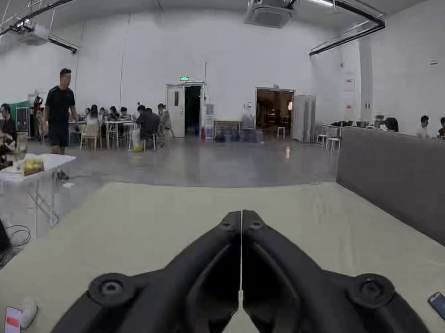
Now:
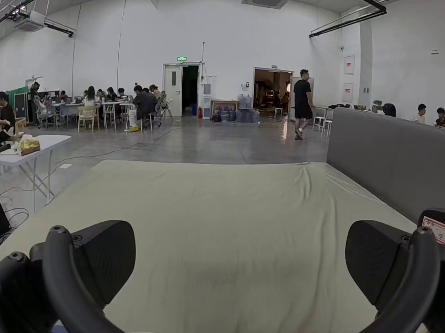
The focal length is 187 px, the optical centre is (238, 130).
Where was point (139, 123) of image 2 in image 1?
[143, 143]
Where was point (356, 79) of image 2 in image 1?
[357, 95]
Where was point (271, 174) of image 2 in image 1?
[283, 196]
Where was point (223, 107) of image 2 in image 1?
[226, 127]
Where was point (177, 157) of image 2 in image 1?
[181, 178]
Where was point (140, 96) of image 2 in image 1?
[143, 115]
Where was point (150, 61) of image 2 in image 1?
[152, 80]
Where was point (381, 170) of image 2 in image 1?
[393, 187]
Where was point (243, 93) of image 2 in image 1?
[246, 113]
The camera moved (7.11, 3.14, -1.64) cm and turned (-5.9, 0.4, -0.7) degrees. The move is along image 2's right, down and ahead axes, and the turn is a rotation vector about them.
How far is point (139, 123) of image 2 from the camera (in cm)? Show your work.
Same point in image 1: (143, 143)
Lens distortion: too large to triangulate
Estimated depth ≈ 468.4 cm
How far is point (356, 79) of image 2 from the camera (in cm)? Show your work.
Same point in image 1: (357, 95)
Lens distortion: too large to triangulate
Estimated depth ≈ 655.5 cm
